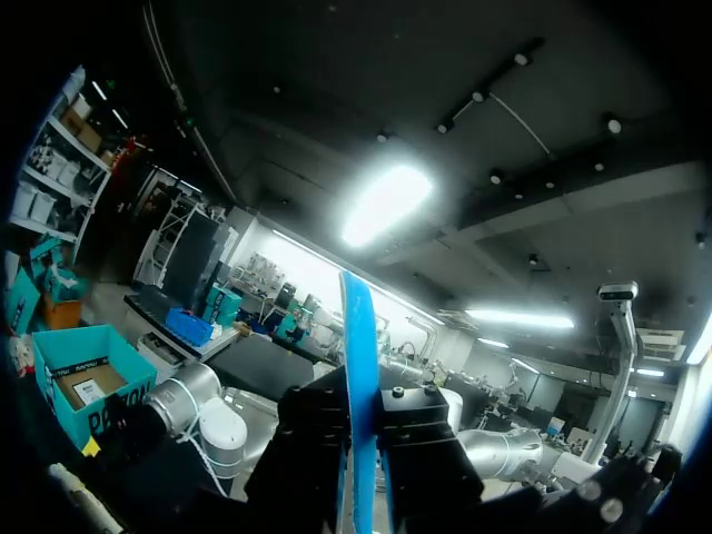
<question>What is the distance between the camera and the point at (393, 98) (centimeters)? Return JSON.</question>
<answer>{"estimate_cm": 138.2}</answer>
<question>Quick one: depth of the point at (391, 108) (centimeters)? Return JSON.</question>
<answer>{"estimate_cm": 147.4}</answer>
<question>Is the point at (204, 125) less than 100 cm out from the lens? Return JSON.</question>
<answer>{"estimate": false}</answer>
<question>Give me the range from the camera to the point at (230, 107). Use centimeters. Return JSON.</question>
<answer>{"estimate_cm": 184.0}</answer>
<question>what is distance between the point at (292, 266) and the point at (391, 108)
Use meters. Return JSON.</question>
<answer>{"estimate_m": 3.427}</answer>
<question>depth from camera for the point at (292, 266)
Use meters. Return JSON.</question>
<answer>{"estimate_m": 4.311}</answer>
